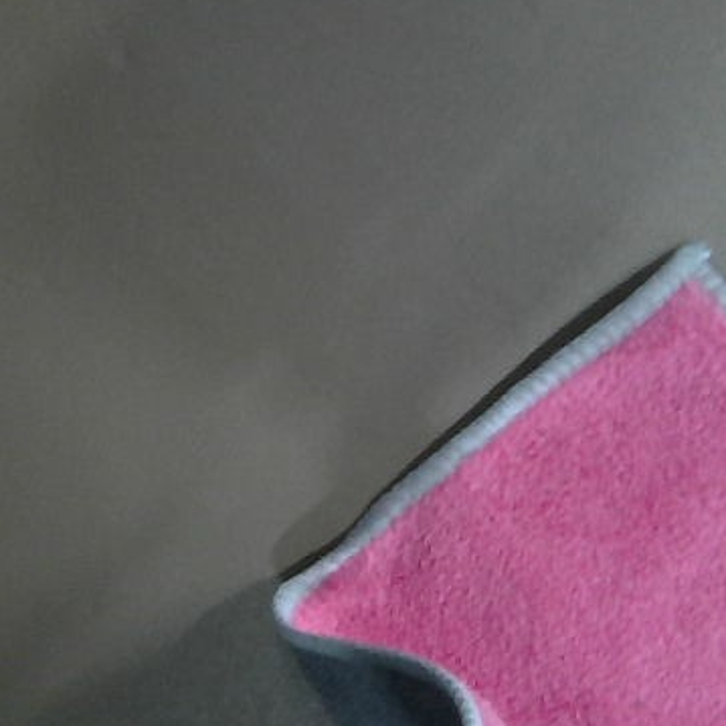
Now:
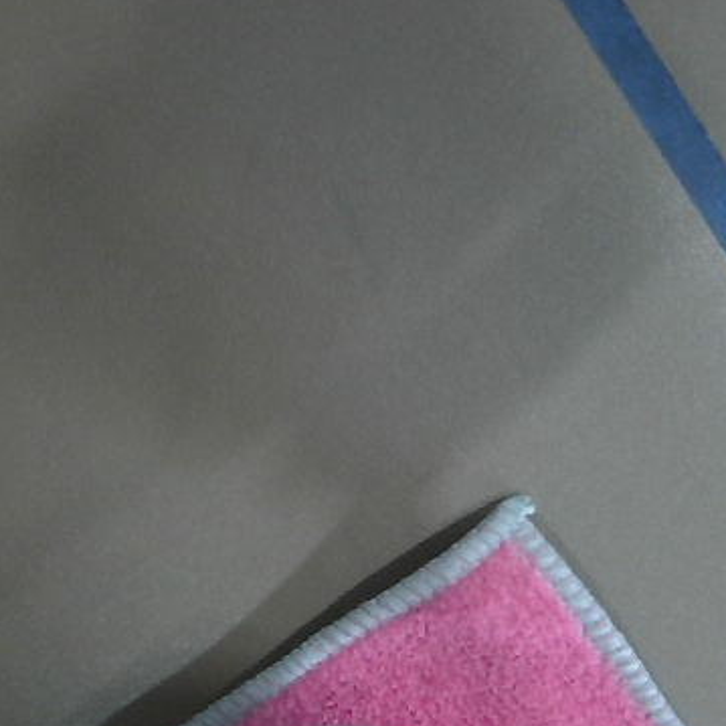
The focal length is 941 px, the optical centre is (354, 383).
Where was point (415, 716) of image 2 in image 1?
[611, 462]
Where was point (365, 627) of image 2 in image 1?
[559, 375]
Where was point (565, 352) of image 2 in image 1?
out of view
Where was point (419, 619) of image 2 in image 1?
[610, 362]
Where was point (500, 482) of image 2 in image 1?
[674, 231]
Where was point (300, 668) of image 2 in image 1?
[502, 419]
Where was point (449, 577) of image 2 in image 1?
[636, 318]
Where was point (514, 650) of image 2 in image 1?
[701, 390]
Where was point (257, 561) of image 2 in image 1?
[454, 319]
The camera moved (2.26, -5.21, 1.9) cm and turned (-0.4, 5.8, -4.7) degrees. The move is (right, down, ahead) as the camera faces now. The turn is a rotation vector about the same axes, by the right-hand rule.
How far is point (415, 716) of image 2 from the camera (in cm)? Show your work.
In image 1: (611, 462)
Lens distortion: small
Corrected for the turn = (611, 462) rotated by (0.4, -5.8, 4.7) degrees = (504, 470)
Disparity in y = 470 - 716 = -246 px
Pixels from centre = 470 - 383 = 87 px
Depth = (focal length · move down - pixels from centre · move ahead) / disparity = (941 · (-5.21) - 87 · 1.9) / (-246) = (-4902.61 - 165.3) / (-246) = -5067.91 / (-246) = 20.6 cm
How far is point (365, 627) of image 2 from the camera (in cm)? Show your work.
In image 1: (559, 375)
Lens distortion: small
Corrected for the turn = (559, 375) rotated by (0.4, -5.8, 4.7) degrees = (461, 381)
Disparity in y = 381 - 627 = -246 px
Pixels from centre = 381 - 383 = -2 px
Depth = (focal length · move down - pixels from centre · move ahead) / disparity = (941 · (-5.21) - (-2) · 1.9) / (-246) = (-4902.61 - (-3.8)) / (-246) = -4898.81 / (-246) = 19.9 cm
